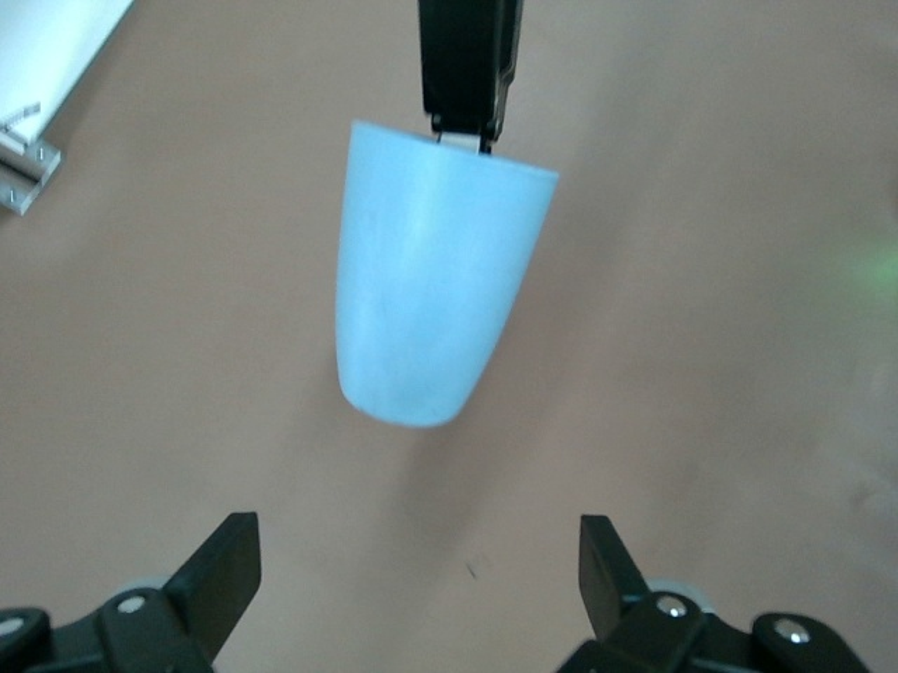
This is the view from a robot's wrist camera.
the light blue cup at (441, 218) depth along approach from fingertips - 0.101 m
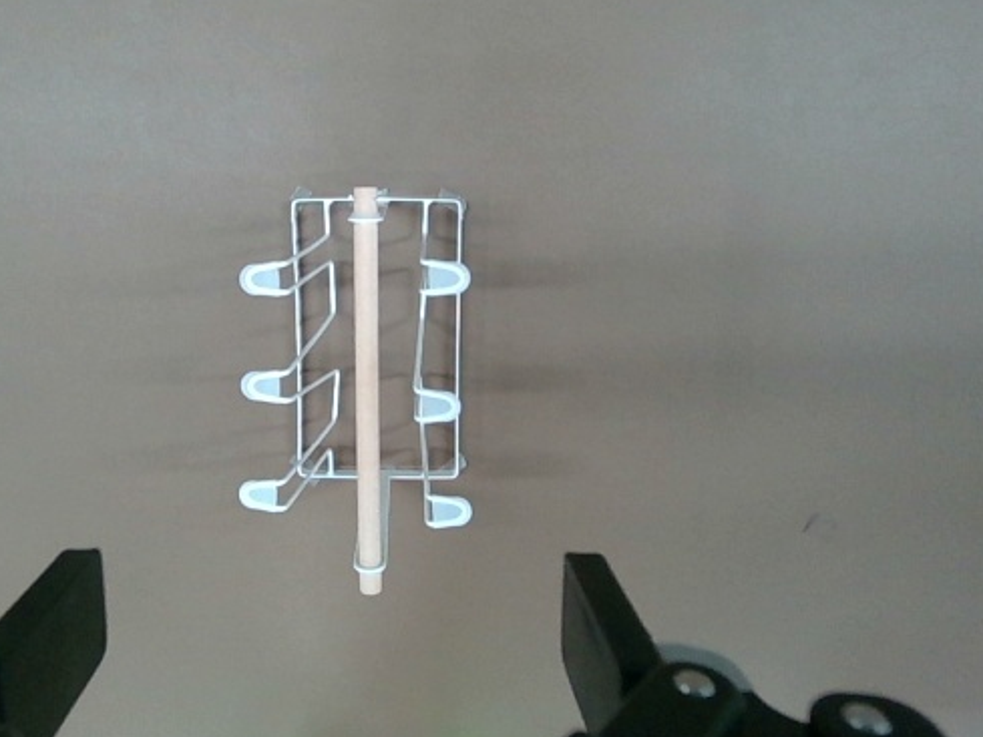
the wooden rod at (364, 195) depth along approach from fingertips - 0.282 m
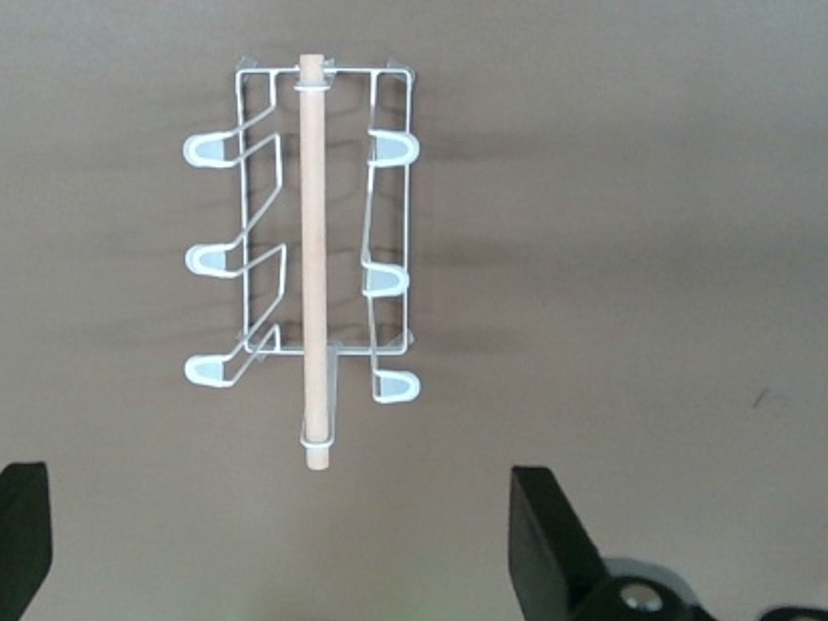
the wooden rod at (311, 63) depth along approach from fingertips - 0.273 m
